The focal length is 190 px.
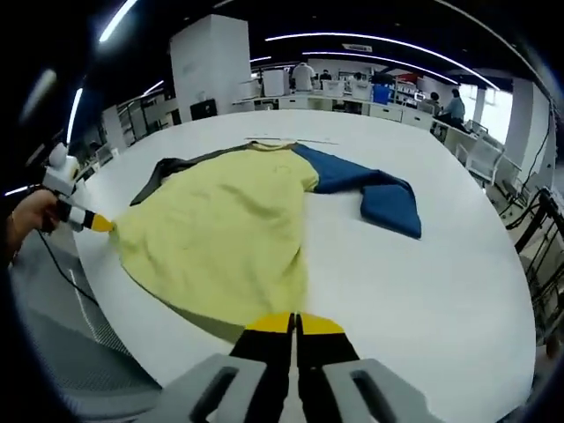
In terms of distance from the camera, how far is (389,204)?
0.23 metres

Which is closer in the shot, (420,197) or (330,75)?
(420,197)

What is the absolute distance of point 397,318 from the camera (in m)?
0.14

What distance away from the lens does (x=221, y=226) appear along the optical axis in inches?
9.03

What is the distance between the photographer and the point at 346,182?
0.911 feet

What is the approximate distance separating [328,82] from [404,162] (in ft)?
6.88

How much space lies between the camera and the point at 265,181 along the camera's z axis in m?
0.29

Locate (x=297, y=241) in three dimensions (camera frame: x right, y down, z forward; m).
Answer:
(0.007, 0.017, 0.199)

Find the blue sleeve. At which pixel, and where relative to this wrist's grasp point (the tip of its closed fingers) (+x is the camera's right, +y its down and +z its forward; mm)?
(374, 194), offset (107, -101, 113)

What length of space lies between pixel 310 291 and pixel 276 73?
262.3cm

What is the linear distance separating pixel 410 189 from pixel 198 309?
1.134 feet

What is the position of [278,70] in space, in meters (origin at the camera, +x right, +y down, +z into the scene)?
(-0.159, -2.034, 1.772)

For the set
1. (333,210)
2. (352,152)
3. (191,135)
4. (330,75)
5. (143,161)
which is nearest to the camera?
(333,210)

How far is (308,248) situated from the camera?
8.09 inches

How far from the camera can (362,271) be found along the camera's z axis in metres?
0.18

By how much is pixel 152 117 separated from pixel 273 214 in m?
6.62

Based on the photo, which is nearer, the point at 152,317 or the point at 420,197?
the point at 152,317

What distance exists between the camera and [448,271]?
16.0 centimetres

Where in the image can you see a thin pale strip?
(286, 140)
